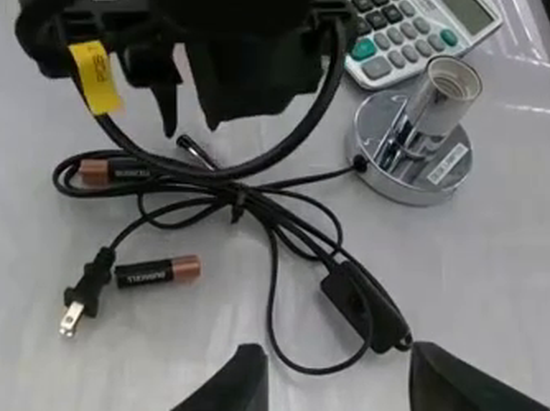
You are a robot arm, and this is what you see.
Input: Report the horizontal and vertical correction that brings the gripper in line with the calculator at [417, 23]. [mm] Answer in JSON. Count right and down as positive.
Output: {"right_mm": 94, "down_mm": -104}
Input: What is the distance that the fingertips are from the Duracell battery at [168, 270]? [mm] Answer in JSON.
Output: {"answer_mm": 233}
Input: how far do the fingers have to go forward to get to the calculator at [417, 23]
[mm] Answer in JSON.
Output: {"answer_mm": 418}
